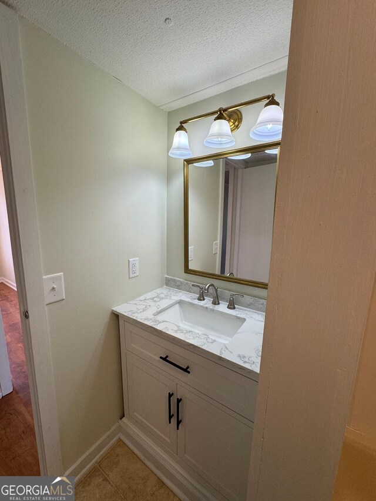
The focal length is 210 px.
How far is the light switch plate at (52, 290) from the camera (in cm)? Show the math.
Edges: (54, 274), (54, 303)
Actual span ≈ 13.7 cm
Span in pixels = 303 - 274 = 29 px
Distance = focal length · actual span / span in pixels = 210 · 13.7 / 29 = 99.2 cm
